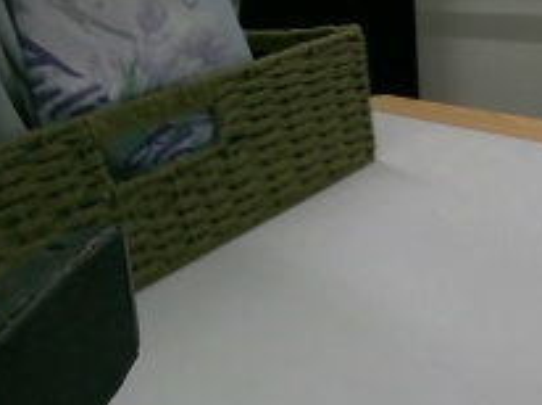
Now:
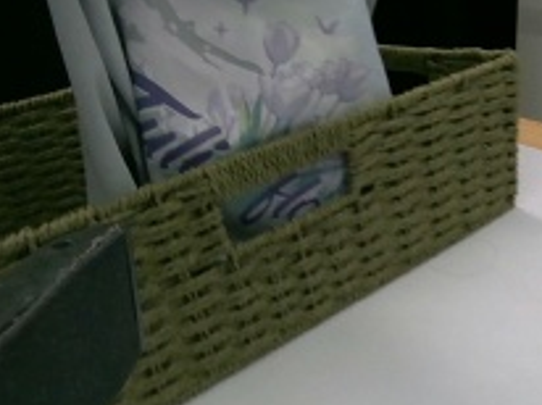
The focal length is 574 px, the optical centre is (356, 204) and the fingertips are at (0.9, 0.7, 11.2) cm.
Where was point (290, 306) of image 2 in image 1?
[172, 239]
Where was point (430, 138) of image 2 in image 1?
[287, 96]
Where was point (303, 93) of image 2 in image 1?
[172, 57]
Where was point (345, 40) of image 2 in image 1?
[206, 14]
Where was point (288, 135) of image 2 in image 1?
[159, 91]
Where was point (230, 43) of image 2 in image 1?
[107, 16]
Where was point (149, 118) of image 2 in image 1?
[37, 75]
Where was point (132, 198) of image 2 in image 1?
[22, 140]
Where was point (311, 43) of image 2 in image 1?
[177, 16]
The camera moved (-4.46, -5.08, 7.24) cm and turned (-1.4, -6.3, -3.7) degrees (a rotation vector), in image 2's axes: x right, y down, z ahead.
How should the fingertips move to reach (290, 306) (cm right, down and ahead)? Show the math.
Match in image 1: (172, 239)
Lens distortion: small
With the camera's turn undone = (172, 239) rotated by (1.4, 6.3, 3.7) degrees = (238, 215)
Shift in y = 215 − 306 = -91 px
Pixels from centre = 215 − 204 = 11 px
Depth = (focal length × move down − pixels from centre × move ahead) / shift = (574 × (-5.08) − 11 × 7.24) / (-91) = (-2915.92 − 79.64) / (-91) = -2995.56 / (-91) = 32.9 cm
Right of the camera = (x − centre x) × depth / focal length = (290 − 356) × 32.9 / 574 = -3.8 cm
Down from the camera = (y − centre y) × depth / focal length = (306 − 204) × 32.9 / 574 = 5.8 cm
Offset = (right, down, depth) − fingertips = (-3.8, 5.8, 32.9) − (0.9, 0.7, 11.2) = (-4.7, 5.1, 21.7) cm
If I closed now, would that point be between the fingertips? no
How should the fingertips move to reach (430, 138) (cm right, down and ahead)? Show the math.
Match in image 1: (287, 96)
Lens distortion: small
With the camera's turn undone = (287, 96) rotated by (1.4, 6.3, 3.7) degrees = (358, 80)
Shift in x = 358 − 430 = -72 px
Pixels from centre = 358 − 356 = 2 px
Depth = (focal length × move right − pixels from centre × move ahead) / shift = (574 × (-4.46) − 2 × 7.24) / (-72) = (-2560.04 − 14.48) / (-72) = -2574.52 / (-72) = 35.8 cm
Right of the camera = (x − centre x) × depth / focal length = (430 − 356) × 35.8 / 574 = 4.6 cm
Down from the camera = (y − centre y) × depth / focal length = (138 − 204) × 35.8 / 574 = -4.1 cm
Offset = (right, down, depth) − fingertips = (4.6, -4.1, 35.8) − (0.9, 0.7, 11.2) = (3.7, -4.8, 24.6) cm
If I closed now, would that point be between the fingertips? no
